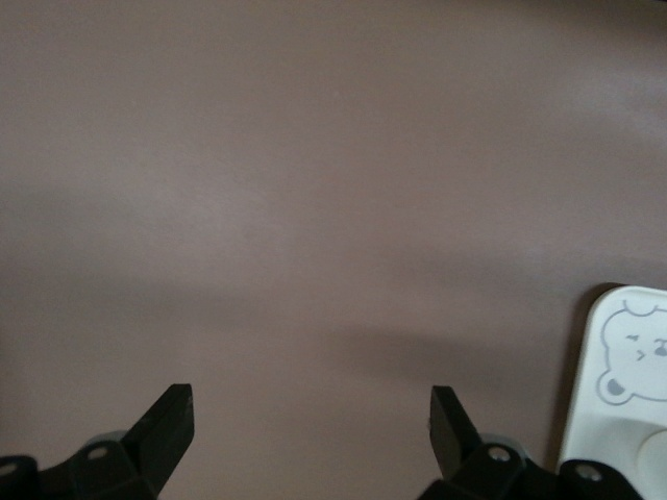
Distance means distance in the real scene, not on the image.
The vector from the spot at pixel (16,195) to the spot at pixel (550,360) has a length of 48.8 centimeters.
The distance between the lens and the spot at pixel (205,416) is 35.6 centimeters.
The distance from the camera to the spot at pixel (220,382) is 35.4 centimeters.
